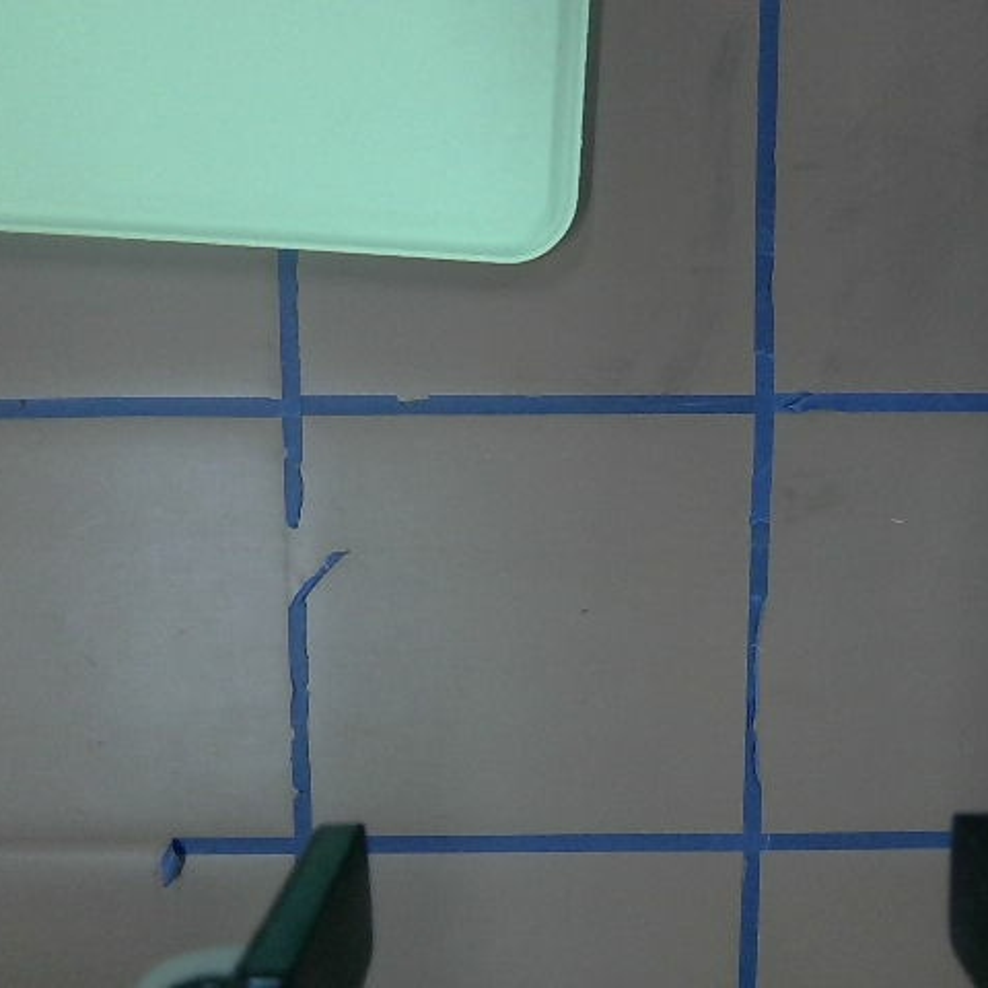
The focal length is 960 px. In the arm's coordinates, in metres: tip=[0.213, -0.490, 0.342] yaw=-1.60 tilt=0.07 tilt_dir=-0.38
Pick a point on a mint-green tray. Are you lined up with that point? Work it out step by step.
Mint-green tray: pixel (248, 101)
Spot straight below the gripper: (597, 581)
Gap right in the image ≈ -0.166 m
Gap up in the image ≈ 0.239 m
Image right, in the arm's axes = (cos(yaw), sin(yaw)) = (cos(-1.60), sin(-1.60)) = (-0.029, -1.000)
Image up, in the arm's axes = (-sin(yaw), cos(yaw)) = (1.000, -0.029)
Move = gap right * image right + gap up * image up = -0.166 * (-0.029, -1.000) + 0.239 * (1.000, -0.029) = (0.244, 0.159) m
Goal = tip + move = (0.213, -0.490) + (0.244, 0.159) = (0.457, -0.331) m
Length of the move = sqrt(0.244^2 + 0.159^2) = 0.291 m
Lined up (within 0.02 m)? 0.291 >= 0.02, so no
